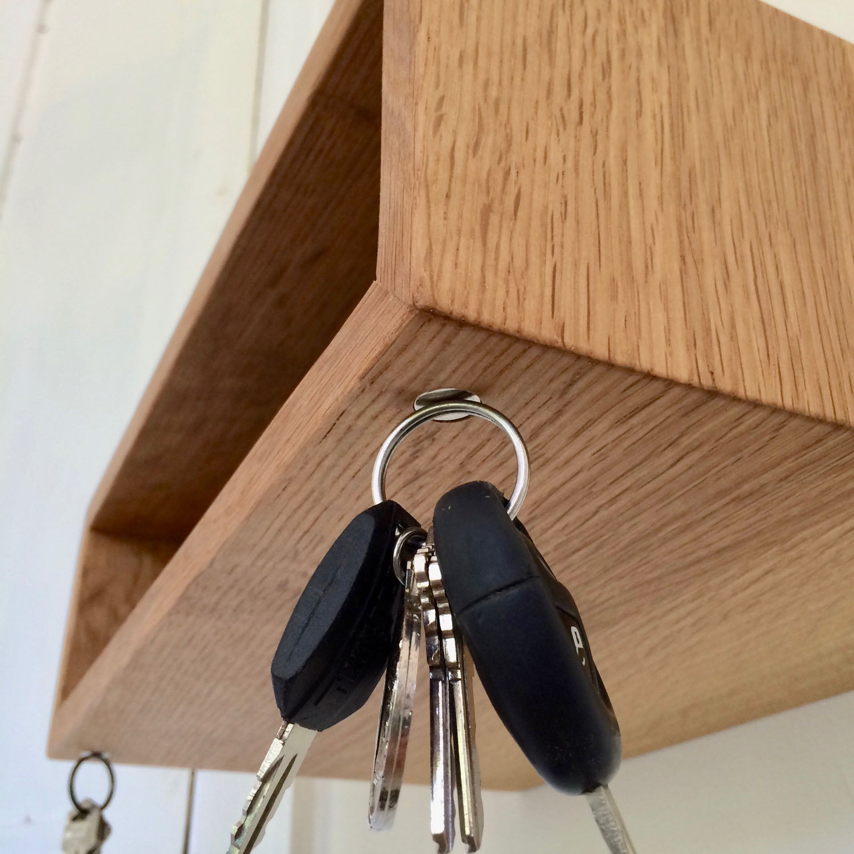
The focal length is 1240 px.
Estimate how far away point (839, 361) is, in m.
0.249
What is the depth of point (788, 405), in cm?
23.6
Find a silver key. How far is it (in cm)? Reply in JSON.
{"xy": [396, 708], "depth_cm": 24.6}
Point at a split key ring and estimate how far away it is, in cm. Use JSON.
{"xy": [451, 411], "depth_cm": 23.5}
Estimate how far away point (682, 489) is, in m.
0.264
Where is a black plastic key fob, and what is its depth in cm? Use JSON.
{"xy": [525, 641], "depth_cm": 21.7}
